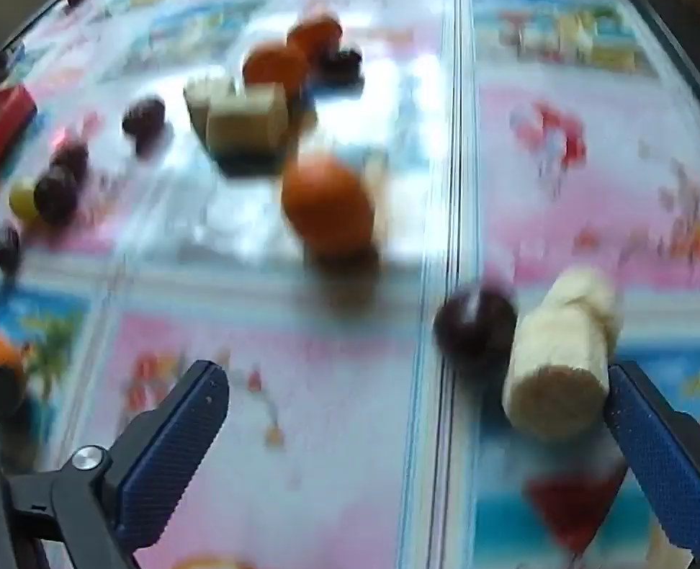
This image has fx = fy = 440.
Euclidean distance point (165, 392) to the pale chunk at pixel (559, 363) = 14 cm
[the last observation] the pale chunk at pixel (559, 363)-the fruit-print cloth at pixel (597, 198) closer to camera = the pale chunk
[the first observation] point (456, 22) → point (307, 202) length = 20 cm
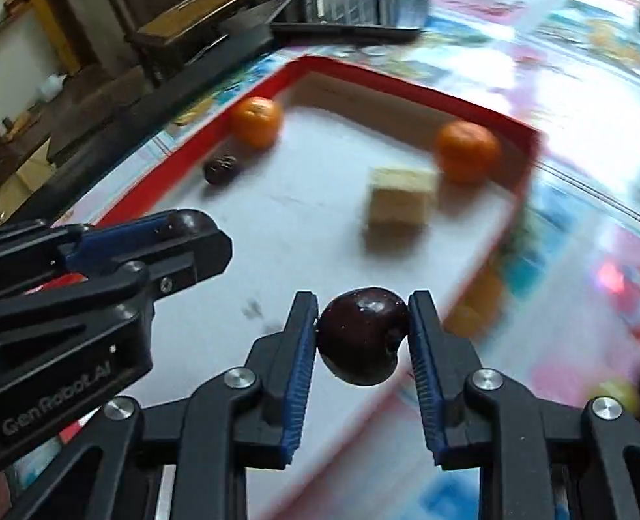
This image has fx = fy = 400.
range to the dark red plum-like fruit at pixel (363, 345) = 11 cm
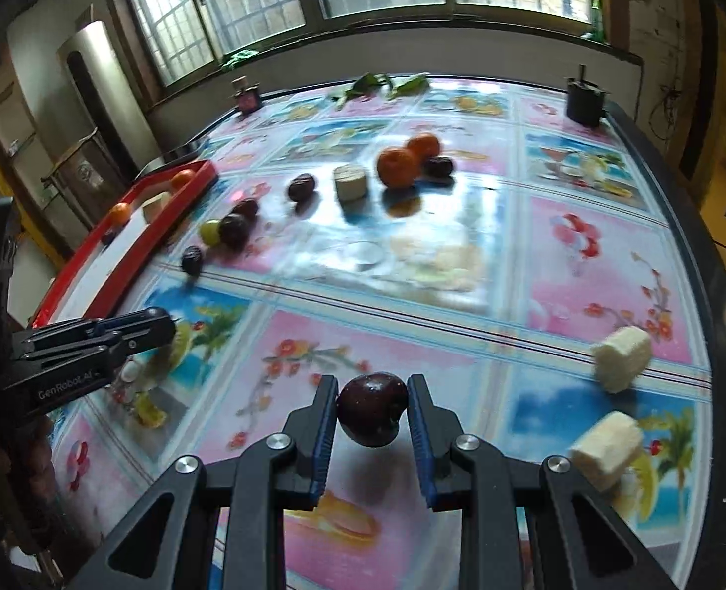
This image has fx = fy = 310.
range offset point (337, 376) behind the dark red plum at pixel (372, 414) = 5 cm
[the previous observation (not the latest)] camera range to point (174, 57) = 115 cm
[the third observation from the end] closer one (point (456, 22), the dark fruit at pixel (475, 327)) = the dark fruit at pixel (475, 327)
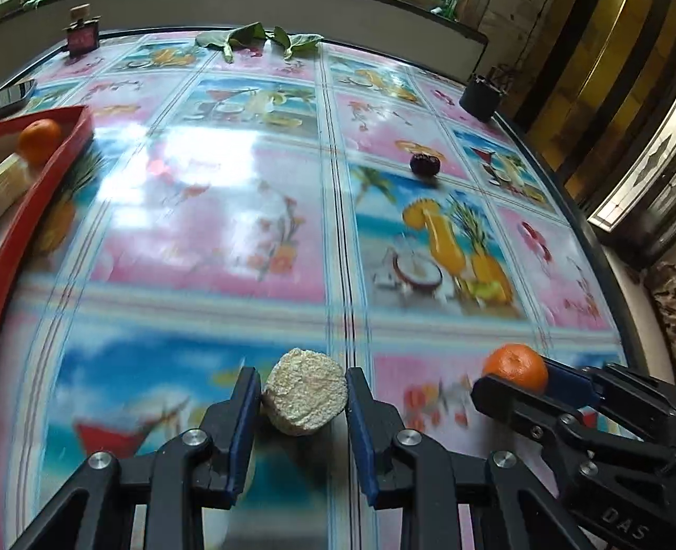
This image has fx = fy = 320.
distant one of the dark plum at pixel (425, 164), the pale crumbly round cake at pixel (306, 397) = the dark plum
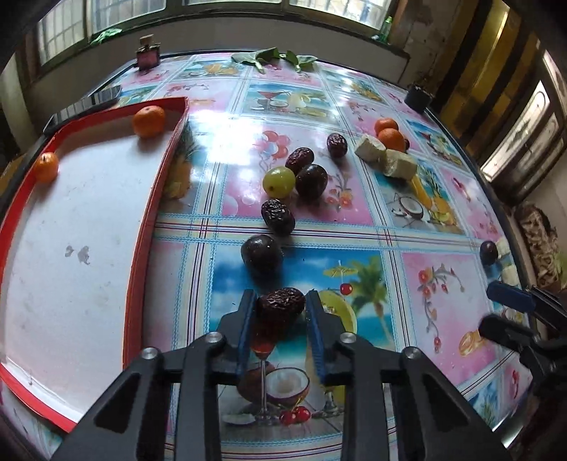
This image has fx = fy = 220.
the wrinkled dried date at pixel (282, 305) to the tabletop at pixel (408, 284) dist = 11 cm
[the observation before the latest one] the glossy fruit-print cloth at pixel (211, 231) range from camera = 16 cm
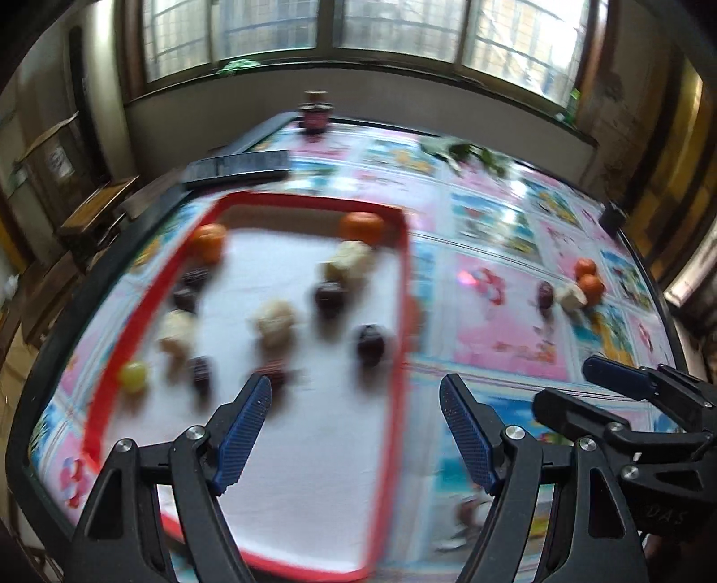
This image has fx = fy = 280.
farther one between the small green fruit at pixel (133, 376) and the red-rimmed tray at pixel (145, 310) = the red-rimmed tray
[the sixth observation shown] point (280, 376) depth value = 16 cm
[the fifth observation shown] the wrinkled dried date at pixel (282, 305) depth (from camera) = 11 cm
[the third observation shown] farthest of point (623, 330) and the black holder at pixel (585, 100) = the black holder at pixel (585, 100)
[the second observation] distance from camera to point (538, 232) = 20 cm
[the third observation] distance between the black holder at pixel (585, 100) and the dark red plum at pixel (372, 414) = 45 cm
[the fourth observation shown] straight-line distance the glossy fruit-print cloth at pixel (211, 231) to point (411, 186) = 16 cm
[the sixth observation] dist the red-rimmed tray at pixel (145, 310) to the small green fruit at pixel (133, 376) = 6 cm
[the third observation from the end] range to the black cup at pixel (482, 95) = 40 cm
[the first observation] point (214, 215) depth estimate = 20 cm
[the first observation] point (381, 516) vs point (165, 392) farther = point (165, 392)
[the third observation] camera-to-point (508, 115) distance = 31 cm
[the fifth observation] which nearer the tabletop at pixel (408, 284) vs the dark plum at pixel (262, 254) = the dark plum
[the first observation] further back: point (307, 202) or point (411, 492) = point (307, 202)
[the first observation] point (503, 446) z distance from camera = 13 cm
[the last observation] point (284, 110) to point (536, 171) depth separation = 56 cm
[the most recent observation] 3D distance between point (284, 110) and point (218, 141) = 43 cm
